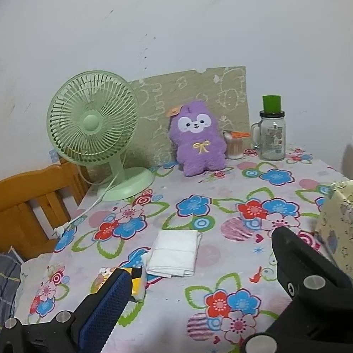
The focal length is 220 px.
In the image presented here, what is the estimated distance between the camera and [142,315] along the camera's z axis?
0.241 metres

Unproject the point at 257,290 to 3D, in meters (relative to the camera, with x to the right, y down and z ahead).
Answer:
(0.098, 0.144, 0.236)

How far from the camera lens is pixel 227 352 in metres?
0.173

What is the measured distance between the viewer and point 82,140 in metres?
0.451

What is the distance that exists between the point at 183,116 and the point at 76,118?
0.989ft

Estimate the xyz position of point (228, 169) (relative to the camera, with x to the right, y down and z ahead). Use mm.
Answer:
(141, -21, 589)

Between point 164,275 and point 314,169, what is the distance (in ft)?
1.534

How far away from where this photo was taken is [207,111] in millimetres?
626

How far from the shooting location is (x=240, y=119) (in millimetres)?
687

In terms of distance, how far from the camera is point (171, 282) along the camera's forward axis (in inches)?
11.13

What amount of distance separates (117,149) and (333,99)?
780 millimetres

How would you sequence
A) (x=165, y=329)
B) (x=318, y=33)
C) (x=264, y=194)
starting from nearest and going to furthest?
(x=165, y=329) < (x=264, y=194) < (x=318, y=33)

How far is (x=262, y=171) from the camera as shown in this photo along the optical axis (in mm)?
539

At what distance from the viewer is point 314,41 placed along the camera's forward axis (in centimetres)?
56.7

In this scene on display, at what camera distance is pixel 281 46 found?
0.585 metres

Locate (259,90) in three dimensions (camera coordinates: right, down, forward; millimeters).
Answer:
(257, -292, 649)

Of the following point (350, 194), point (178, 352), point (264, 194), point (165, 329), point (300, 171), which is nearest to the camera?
point (178, 352)

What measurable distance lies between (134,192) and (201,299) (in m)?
0.366

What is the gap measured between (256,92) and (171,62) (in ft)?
0.948

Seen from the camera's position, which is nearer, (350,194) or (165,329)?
(165,329)

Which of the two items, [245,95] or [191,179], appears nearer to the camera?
[191,179]

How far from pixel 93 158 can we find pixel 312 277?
0.500m

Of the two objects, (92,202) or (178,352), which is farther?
(92,202)
